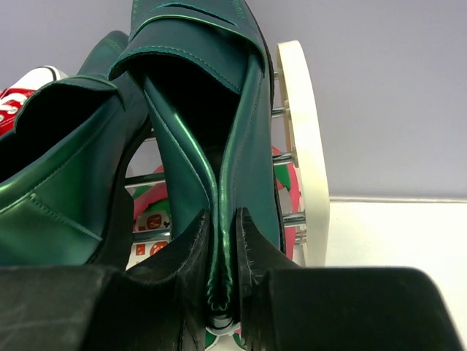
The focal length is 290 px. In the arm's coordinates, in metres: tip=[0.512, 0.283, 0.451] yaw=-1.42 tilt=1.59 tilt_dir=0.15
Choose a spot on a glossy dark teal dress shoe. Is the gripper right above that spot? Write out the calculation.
Glossy dark teal dress shoe: at (78, 133)
Where the gripper would land: (224, 214)
Offset right in the picture ≈ -0.085 m
Offset up in the picture ≈ 0.052 m
Picture right, in the arm's axes = (cos(yaw), sin(yaw)) = (cos(-1.42), sin(-1.42)) = (0.150, -0.989)
Picture up, in the arm's axes = (-sin(yaw), cos(yaw)) = (0.989, 0.150)
Move = offset right × picture right + offset up × picture up = -0.085 × (0.150, -0.989) + 0.052 × (0.989, 0.150) = (0.039, 0.092) m
New position = tip + move = (0.512, 0.283) + (0.039, 0.092) = (0.551, 0.375) m
Distance to move = √(0.039² + 0.092²) = 0.100 m
Lined up (within 0.02 m)? 0.100 ≥ 0.02, so no
